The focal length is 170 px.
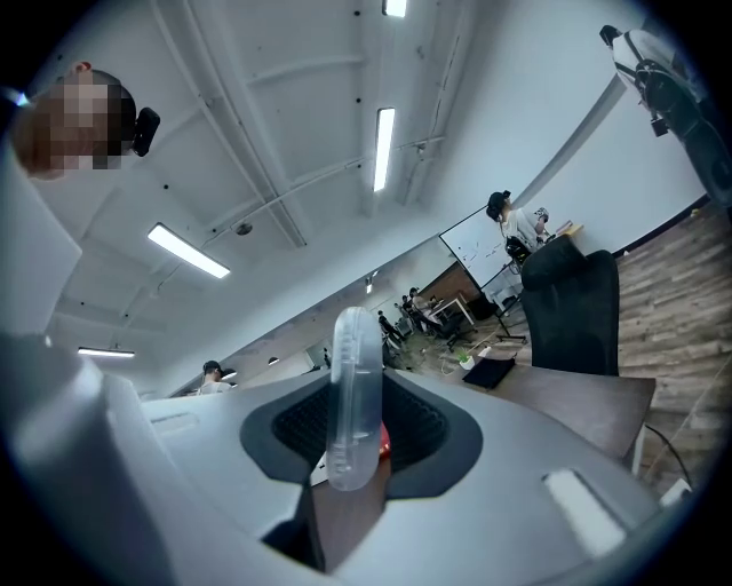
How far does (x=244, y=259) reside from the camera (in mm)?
3004

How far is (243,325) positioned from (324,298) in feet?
6.01

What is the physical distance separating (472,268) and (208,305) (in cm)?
515.3

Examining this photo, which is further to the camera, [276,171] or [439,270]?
[439,270]

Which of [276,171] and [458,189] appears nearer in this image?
[276,171]

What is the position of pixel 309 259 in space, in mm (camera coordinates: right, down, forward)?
(-1209, -631, 3481)

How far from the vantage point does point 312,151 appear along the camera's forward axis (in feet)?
6.41

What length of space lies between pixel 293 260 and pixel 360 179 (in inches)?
83.00

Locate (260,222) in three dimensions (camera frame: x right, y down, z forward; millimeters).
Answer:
(-1812, -1132, 2551)

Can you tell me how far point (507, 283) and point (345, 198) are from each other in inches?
126.50

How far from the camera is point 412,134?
2.23 metres

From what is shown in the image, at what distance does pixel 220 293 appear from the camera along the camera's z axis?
319.3 centimetres

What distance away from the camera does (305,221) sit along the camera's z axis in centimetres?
300.4

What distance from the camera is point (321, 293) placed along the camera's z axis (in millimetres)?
3314

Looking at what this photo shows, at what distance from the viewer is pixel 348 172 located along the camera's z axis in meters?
2.59

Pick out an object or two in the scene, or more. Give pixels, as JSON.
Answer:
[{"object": "calculator", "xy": [356, 390]}]

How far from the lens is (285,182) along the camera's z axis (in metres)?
2.06

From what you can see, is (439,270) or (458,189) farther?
(439,270)
